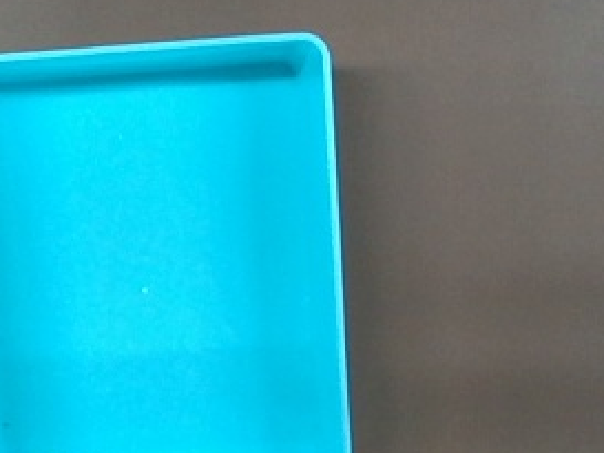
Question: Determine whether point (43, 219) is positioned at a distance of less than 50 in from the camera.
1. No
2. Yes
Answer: 2.

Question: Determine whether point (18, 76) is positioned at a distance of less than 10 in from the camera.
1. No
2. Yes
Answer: 1.

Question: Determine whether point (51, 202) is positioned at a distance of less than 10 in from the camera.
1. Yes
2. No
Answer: 2.

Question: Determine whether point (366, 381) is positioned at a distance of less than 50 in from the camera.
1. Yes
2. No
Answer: 1.

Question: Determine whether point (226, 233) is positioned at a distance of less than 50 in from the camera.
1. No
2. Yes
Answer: 2.

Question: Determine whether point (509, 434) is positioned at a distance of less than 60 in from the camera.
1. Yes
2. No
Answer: 1.

